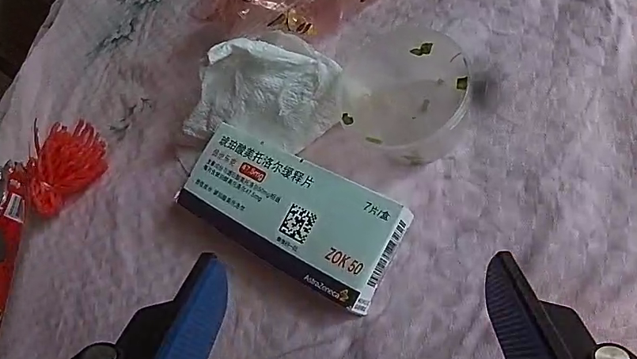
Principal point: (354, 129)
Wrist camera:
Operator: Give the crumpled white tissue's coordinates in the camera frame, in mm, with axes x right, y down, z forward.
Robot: [-44, -20, 223]
